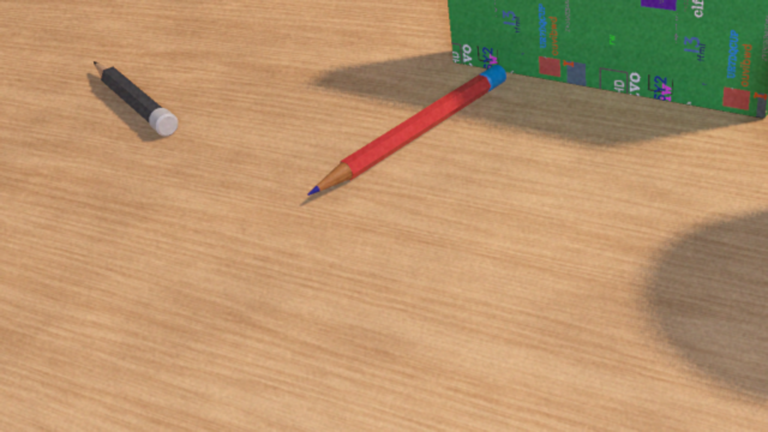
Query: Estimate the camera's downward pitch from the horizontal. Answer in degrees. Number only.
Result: 34
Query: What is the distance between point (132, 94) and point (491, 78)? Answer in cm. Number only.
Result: 17.0
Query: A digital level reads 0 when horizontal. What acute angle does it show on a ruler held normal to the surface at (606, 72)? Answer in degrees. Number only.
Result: 0
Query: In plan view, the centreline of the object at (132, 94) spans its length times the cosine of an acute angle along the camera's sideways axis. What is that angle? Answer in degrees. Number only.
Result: 56
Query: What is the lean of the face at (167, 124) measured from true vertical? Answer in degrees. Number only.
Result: 1
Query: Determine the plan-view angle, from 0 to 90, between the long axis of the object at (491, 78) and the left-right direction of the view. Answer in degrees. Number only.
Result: 45
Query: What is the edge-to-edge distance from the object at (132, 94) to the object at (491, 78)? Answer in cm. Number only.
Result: 9.3
